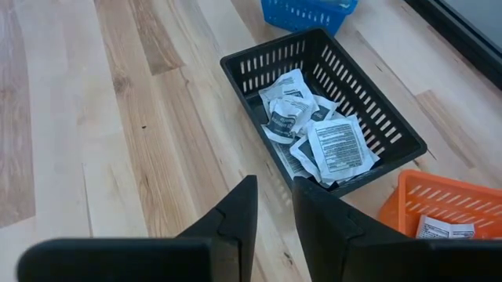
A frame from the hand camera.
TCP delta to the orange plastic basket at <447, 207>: right by 14 centimeters, down by 6 centimeters and forward by 7 centimeters
